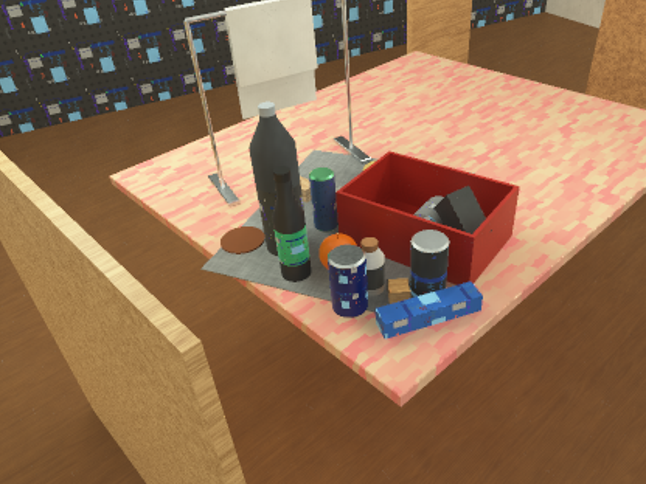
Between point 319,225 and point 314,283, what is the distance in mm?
172

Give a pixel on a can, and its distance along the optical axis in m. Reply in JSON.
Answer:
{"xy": [323, 199], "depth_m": 1.171}

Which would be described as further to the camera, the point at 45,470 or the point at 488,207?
the point at 45,470

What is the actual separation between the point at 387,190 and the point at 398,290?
35.2cm

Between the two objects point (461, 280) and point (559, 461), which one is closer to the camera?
point (461, 280)

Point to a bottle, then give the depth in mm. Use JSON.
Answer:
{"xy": [289, 230], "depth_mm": 1023}

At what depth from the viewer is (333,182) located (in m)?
1.162

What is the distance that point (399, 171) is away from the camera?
1247 millimetres

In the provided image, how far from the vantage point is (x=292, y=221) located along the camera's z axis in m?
1.014

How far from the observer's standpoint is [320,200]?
117.4 centimetres

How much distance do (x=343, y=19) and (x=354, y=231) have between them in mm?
519

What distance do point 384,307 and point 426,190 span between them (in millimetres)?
368

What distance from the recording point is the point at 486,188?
112.8 cm

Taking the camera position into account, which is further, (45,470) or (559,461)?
(45,470)

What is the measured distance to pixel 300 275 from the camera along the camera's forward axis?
1.088 m

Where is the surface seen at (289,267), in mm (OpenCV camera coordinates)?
(-64, 49, 1076)

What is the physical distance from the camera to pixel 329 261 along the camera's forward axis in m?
0.946

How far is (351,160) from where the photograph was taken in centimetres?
147.5

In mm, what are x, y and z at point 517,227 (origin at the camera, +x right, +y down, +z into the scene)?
(416, -32, 1185)
